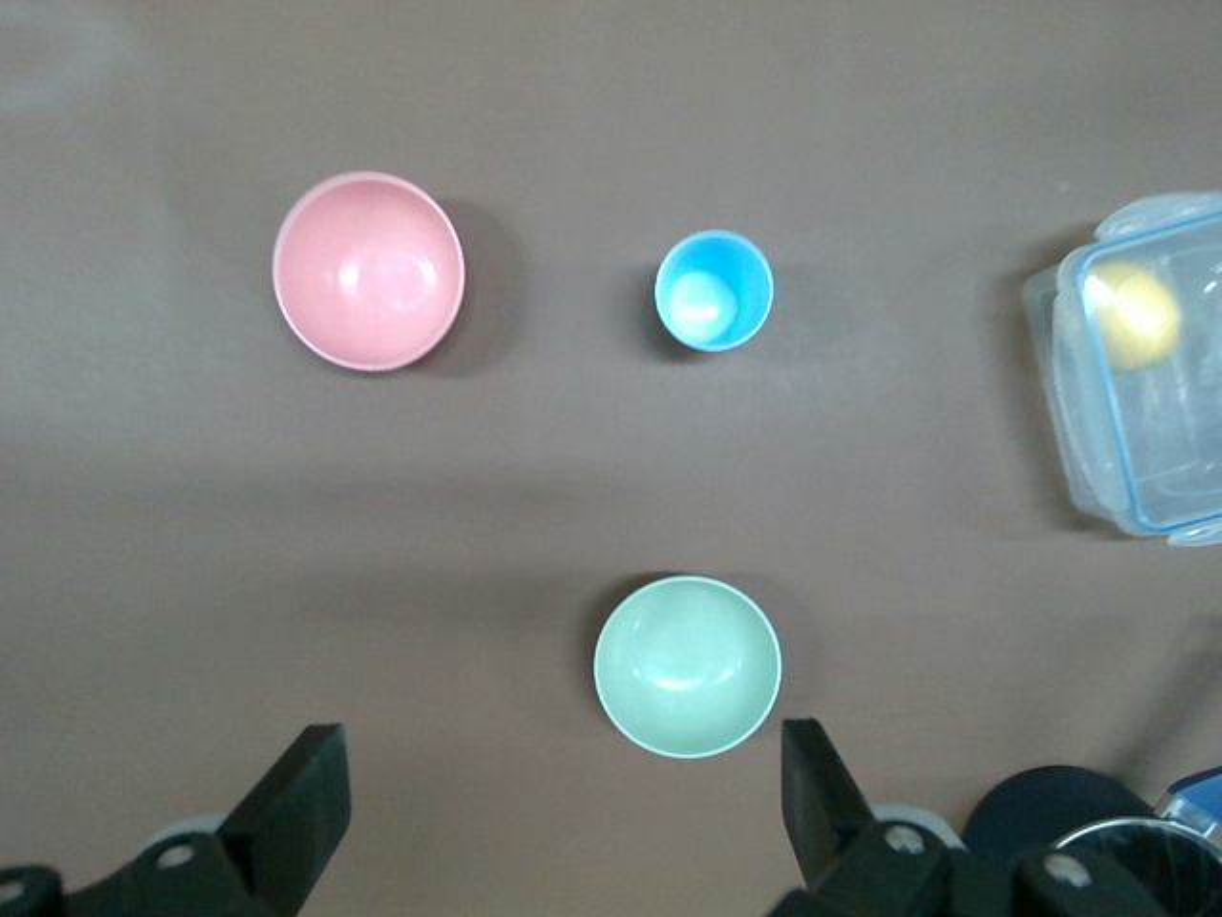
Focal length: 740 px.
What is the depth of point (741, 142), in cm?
54.9
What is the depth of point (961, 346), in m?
0.557
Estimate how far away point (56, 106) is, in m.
0.560
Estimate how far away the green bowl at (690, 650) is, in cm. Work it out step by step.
Actual size ≈ 13.6 cm
Opposite edges: (623, 732), (753, 602)
Apparent size = √((753 − 623)² + (732 − 602)²) = 184 px
Depth = focal length × actual size / apparent size = 740 × 13.6 / 184 = 54.7 cm
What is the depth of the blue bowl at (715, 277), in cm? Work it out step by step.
Actual size ≈ 8.4 cm
Opposite edges: (714, 230), (714, 350)
Apparent size = 350 − 230 = 120 px
Depth = focal length × actual size / apparent size = 740 × 8.4 / 120 = 51.8 cm
